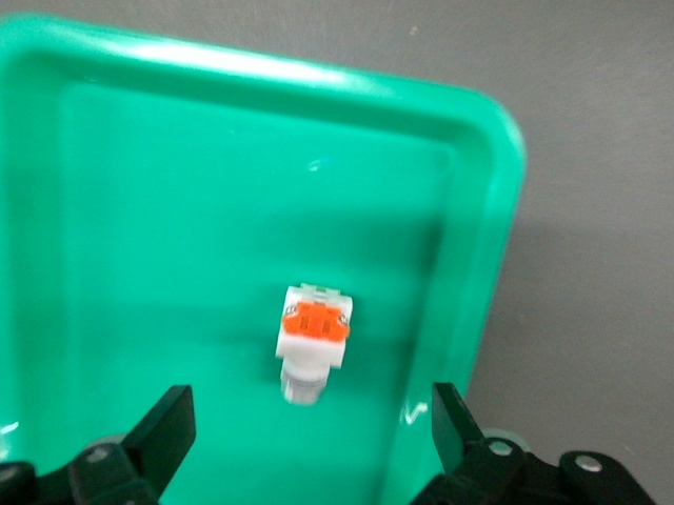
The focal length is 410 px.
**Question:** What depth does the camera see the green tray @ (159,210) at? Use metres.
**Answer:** 0.23 metres.

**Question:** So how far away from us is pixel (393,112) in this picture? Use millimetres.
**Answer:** 197 millimetres.

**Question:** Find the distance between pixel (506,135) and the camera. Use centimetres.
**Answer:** 19 centimetres.

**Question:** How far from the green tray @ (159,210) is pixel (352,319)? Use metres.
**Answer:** 0.13 metres.

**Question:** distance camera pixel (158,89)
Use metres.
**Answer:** 0.21 metres.

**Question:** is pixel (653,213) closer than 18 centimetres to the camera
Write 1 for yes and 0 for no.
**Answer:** 0

